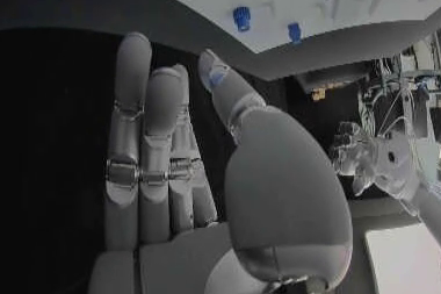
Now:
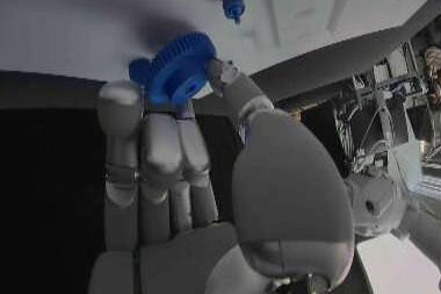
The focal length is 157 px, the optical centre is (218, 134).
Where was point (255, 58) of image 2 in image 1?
[314, 25]
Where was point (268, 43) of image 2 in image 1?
[327, 15]
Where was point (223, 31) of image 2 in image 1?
[305, 1]
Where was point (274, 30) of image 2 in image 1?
[334, 7]
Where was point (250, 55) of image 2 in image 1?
[312, 21]
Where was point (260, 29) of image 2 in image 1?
[326, 4]
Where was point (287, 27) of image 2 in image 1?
[343, 6]
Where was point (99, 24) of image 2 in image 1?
out of view
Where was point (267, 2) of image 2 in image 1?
out of view
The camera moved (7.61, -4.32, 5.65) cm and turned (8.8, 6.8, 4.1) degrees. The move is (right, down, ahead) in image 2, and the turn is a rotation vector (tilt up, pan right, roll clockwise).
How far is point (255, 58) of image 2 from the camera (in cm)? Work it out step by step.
Same point in image 1: (314, 25)
Lens distortion: too large to triangulate
Depth by eye ≈ 19.1 cm
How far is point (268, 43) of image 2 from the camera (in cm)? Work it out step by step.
Same point in image 1: (327, 15)
Lens distortion: too large to triangulate
Depth by eye ≈ 16.1 cm
